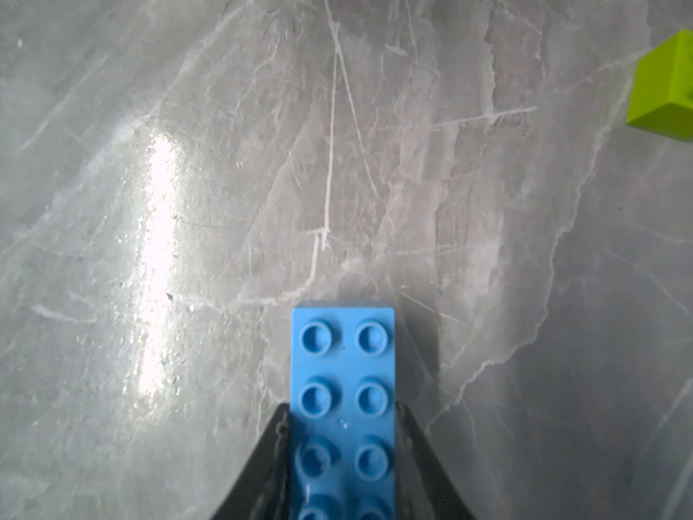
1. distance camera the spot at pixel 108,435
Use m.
About 0.120 m.
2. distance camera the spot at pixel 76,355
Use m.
About 0.119 m.
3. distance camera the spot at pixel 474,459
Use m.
About 0.134 m.
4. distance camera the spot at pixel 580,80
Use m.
About 0.144 m.
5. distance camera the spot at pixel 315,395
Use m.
About 0.084 m.
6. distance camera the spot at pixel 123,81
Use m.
About 0.125 m.
